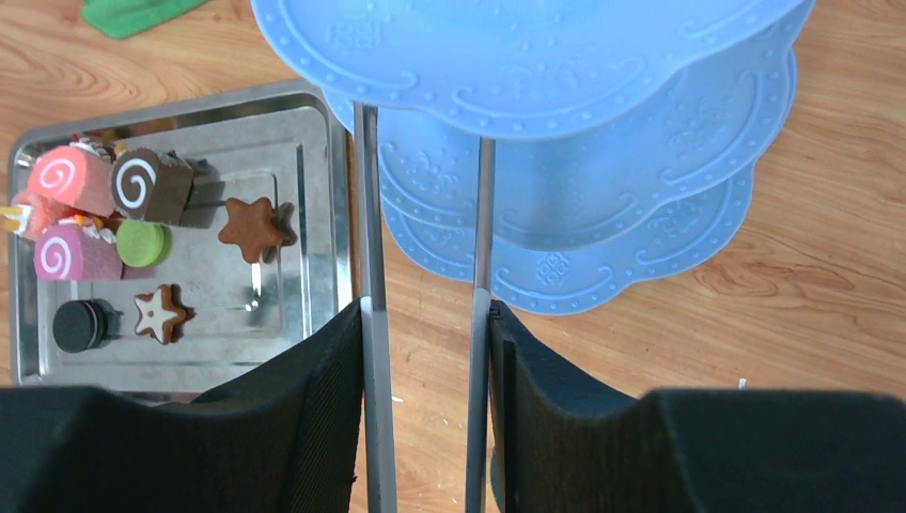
To get to the brown star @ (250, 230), must the fuzzy pink sweet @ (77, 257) move right or left in the picture?
Right
Direction check: does moving the fuzzy pink sweet to the steel tray @ (265, 133) mean going left or right in the image?
Right
Tell me: right or left, which way does the green disc have to move to be centred across the width of the photo?
Right
